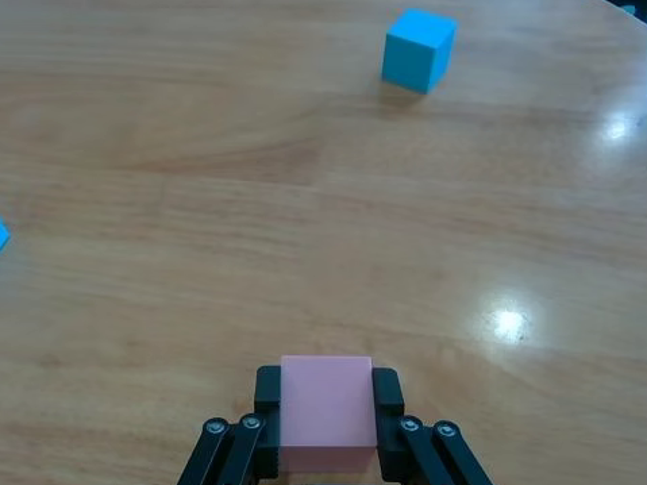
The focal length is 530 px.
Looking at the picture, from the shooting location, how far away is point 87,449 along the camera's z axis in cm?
18.5

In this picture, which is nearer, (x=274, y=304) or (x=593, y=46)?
(x=274, y=304)

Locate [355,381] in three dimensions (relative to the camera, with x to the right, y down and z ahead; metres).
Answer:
(0.010, 0.044, 0.169)

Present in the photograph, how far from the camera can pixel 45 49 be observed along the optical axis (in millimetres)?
339

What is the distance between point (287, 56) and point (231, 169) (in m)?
0.103

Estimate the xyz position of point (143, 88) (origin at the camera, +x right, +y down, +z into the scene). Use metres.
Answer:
(-0.108, -0.093, 0.314)

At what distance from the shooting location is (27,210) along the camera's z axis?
0.255 m

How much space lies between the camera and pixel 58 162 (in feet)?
0.904

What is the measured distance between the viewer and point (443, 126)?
29.4 cm

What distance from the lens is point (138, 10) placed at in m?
0.368

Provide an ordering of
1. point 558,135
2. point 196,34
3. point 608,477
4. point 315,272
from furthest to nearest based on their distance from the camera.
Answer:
point 196,34 → point 558,135 → point 315,272 → point 608,477

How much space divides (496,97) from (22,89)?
11.15 inches

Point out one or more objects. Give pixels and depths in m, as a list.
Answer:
- small matte pale pink cube [326, 415]: 0.160 m

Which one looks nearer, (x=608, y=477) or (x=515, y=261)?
(x=608, y=477)

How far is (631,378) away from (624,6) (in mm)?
1774

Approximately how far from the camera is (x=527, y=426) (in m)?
0.195

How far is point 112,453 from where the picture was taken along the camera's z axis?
185 millimetres

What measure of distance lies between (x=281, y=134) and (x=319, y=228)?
0.226ft
